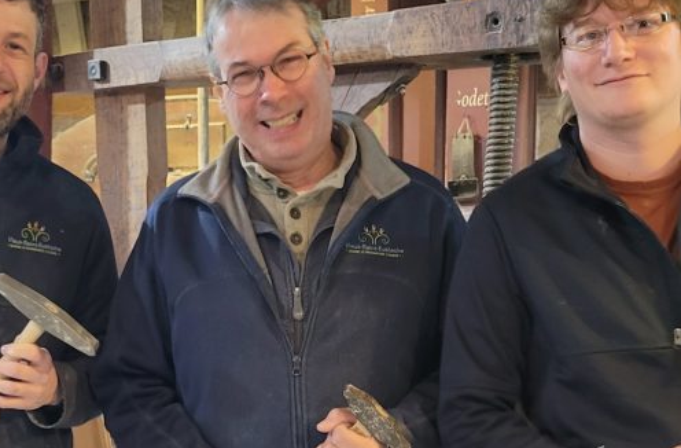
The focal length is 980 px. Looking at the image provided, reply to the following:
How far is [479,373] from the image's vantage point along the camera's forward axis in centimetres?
119

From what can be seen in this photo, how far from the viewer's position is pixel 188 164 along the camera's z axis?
5.14m

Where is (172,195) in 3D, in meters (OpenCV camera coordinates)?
(-0.25, -0.04, 1.45)

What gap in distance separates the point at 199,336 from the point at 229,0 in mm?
474

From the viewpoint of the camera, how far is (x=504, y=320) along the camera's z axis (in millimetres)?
1202

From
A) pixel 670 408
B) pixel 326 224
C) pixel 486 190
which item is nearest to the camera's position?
pixel 670 408

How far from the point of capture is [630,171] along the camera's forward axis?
1.24 m

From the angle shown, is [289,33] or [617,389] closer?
[617,389]

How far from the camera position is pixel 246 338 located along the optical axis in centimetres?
133

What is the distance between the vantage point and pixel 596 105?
1.19 metres

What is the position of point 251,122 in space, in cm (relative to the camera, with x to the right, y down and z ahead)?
(-12, -14, 138)

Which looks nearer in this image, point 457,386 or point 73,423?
point 457,386

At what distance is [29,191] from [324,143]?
46 centimetres

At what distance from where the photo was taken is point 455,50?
165cm

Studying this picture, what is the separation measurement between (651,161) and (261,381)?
0.58 meters

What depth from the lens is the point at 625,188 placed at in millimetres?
1251

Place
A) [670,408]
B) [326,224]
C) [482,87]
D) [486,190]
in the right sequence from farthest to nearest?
[482,87] → [486,190] → [326,224] → [670,408]

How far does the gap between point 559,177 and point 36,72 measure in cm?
82

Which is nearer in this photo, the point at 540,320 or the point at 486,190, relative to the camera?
the point at 540,320

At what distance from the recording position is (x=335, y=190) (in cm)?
140

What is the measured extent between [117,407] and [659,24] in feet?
2.93

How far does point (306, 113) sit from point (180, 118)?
12.5 ft

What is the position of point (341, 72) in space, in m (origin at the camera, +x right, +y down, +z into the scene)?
(0.00, -0.28, 1.84)
